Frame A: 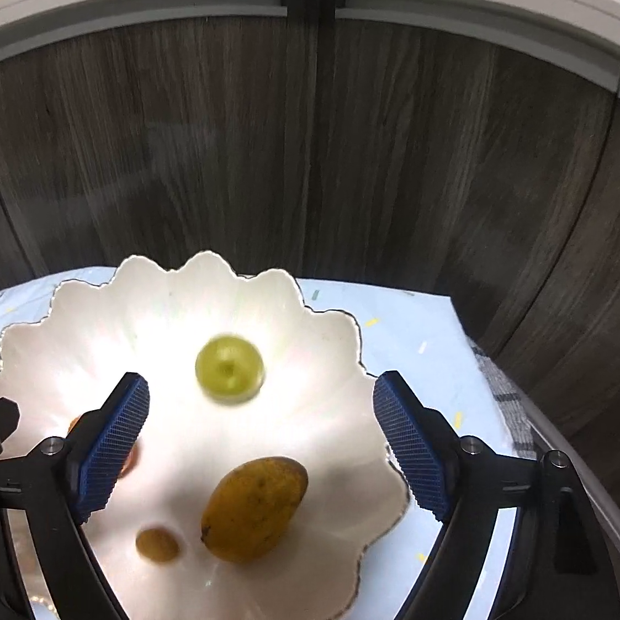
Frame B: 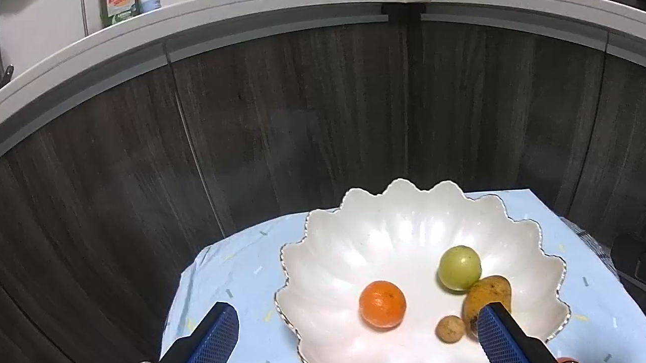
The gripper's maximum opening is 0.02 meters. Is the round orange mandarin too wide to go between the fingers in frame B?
yes
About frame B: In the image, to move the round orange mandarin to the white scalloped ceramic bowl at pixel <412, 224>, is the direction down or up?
up
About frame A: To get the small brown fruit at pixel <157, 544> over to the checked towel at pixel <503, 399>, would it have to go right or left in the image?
right
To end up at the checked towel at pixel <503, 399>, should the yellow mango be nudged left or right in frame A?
right
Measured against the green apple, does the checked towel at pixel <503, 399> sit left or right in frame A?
right
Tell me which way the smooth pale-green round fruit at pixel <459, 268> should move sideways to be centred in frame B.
left
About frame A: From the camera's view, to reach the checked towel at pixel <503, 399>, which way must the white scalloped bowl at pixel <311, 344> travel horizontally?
right
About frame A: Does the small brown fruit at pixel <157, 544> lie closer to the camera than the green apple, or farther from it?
closer
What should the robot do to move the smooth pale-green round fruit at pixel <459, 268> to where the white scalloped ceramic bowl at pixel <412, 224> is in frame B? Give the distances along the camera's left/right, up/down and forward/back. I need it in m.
0.035 left, 0.043 up and 0.082 forward
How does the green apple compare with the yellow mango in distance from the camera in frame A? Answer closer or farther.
farther
